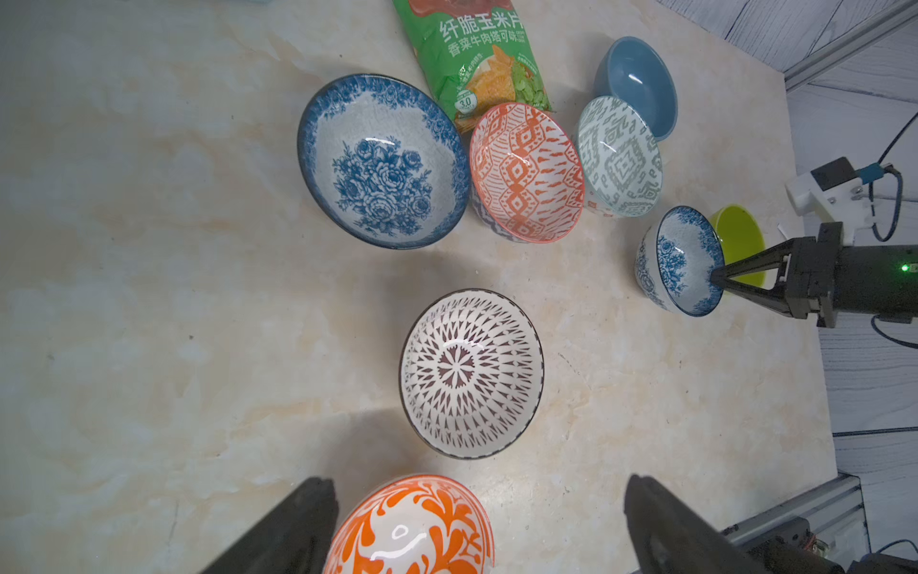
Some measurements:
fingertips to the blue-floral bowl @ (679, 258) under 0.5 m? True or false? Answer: True.
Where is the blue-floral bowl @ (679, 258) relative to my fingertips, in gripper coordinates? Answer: Right 0.251 m, down 0.044 m, forward 0.295 m.
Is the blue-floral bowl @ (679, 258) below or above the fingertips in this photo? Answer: Above.
